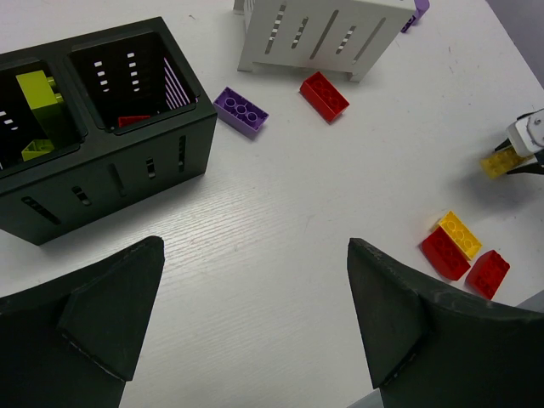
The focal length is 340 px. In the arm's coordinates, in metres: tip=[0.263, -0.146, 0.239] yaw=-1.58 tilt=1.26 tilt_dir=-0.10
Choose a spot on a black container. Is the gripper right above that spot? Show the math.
Black container: at (106, 166)
Spot straight below the gripper: (203, 296)
Offset right in the image: about -0.093 m
Offset up in the image: about 0.084 m
Image right, in the arm's axes = (cos(yaw), sin(yaw)) = (cos(-1.58), sin(-1.58)) = (-0.009, -1.000)
Image up, in the arm's axes = (-sin(yaw), cos(yaw)) = (1.000, -0.009)
Move = offset right * image right + offset up * image up = -0.093 * (-0.009, -1.000) + 0.084 * (1.000, -0.009) = (0.085, 0.092) m
New position = tip + move = (0.263, -0.146) + (0.085, 0.092) = (0.348, -0.054) m
Distance to move = sqrt(0.085^2 + 0.092^2) = 0.125 m
Lined up (within 0.02 m)? 0.125 >= 0.02, so no
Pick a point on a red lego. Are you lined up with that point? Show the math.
Red lego: at (327, 101)
Spot straight below the gripper: (203, 296)
Offset right in the image: about 0.147 m
Offset up in the image: about 0.261 m
Image right, in the arm's axes = (cos(yaw), sin(yaw)) = (cos(-1.58), sin(-1.58)) = (-0.009, -1.000)
Image up, in the arm's axes = (-sin(yaw), cos(yaw)) = (1.000, -0.009)
Move = offset right * image right + offset up * image up = 0.147 * (-0.009, -1.000) + 0.261 * (1.000, -0.009) = (0.260, -0.149) m
New position = tip + move = (0.263, -0.146) + (0.260, -0.149) = (0.523, -0.295) m
Distance to move = sqrt(0.260^2 + (-0.149)^2) = 0.300 m
Lined up (within 0.02 m)? 0.300 >= 0.02, so no
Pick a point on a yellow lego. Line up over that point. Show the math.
Yellow lego: at (460, 234)
Spot straight below the gripper: (203, 296)
Offset right in the image: about 0.325 m
Offset up in the image: about 0.086 m
Image right, in the arm's axes = (cos(yaw), sin(yaw)) = (cos(-1.58), sin(-1.58)) = (-0.009, -1.000)
Image up, in the arm's axes = (-sin(yaw), cos(yaw)) = (1.000, -0.009)
Move = offset right * image right + offset up * image up = 0.325 * (-0.009, -1.000) + 0.086 * (1.000, -0.009) = (0.083, -0.326) m
New position = tip + move = (0.263, -0.146) + (0.083, -0.326) = (0.346, -0.472) m
Distance to move = sqrt(0.083^2 + (-0.326)^2) = 0.336 m
Lined up before the move (within 0.02 m)? 0.336 >= 0.02, so no
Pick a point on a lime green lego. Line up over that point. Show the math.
Lime green lego: at (38, 148)
Spot straight below the gripper: (203, 296)
Offset right in the image: about -0.169 m
Offset up in the image: about 0.124 m
Image right, in the arm's axes = (cos(yaw), sin(yaw)) = (cos(-1.58), sin(-1.58)) = (-0.009, -1.000)
Image up, in the arm's axes = (-sin(yaw), cos(yaw)) = (1.000, -0.009)
Move = offset right * image right + offset up * image up = -0.169 * (-0.009, -1.000) + 0.124 * (1.000, -0.009) = (0.126, 0.168) m
New position = tip + move = (0.263, -0.146) + (0.126, 0.168) = (0.389, 0.022) m
Distance to move = sqrt(0.126^2 + 0.168^2) = 0.210 m
Lined up before the move (within 0.02 m)? 0.210 >= 0.02, so no
